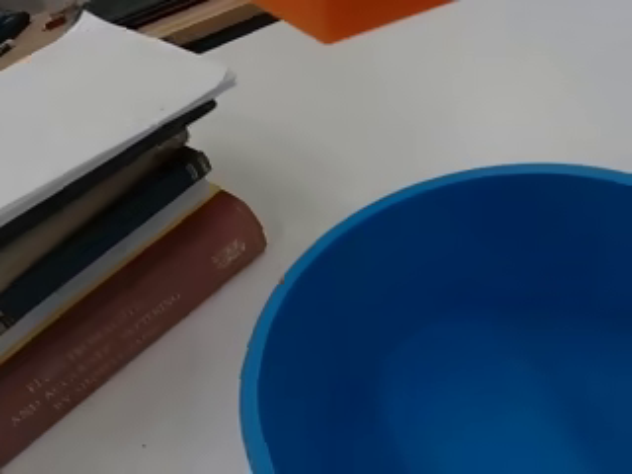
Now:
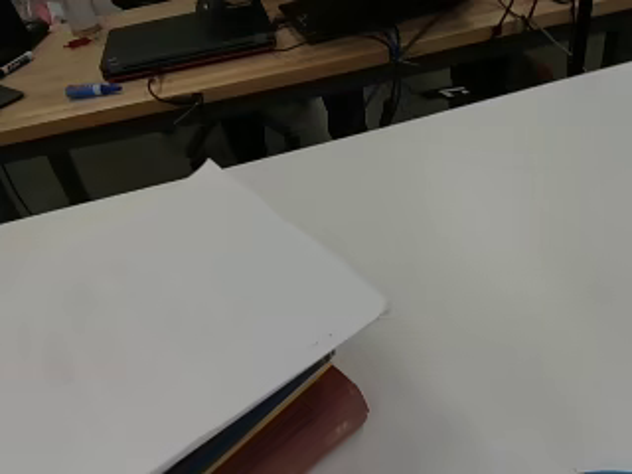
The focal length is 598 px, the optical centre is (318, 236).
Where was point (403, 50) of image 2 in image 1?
out of view
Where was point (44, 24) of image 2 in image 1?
[22, 15]
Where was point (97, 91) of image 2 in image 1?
hidden
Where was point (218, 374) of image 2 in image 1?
[40, 161]
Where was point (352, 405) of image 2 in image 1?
[242, 224]
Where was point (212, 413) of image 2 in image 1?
[23, 191]
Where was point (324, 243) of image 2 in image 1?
[247, 111]
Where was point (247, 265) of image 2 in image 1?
[95, 77]
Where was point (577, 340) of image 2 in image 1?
[500, 138]
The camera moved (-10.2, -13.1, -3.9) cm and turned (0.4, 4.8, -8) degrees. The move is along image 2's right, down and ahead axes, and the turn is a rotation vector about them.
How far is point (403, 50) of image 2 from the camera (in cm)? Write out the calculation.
In image 1: out of view, so can't triangulate
Depth by eye ≈ 118.1 cm
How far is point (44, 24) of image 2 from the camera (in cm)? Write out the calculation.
In image 1: (22, 15)
Lens distortion: small
Corrected for the turn = (22, 15) rotated by (-0.4, -4.8, 8) degrees = (-7, -34)
Shift in y = -34 - 24 = -58 px
Pixels from centre = -34 - 236 = -270 px
Depth = (focal length * move down - pixels from centre * move ahead) / shift = (598 * (-13.1) - (-270) * (-3.9)) / (-58) = (-7833.8 - 1053) / (-58) = -8886.8 / (-58) = 153.2 cm
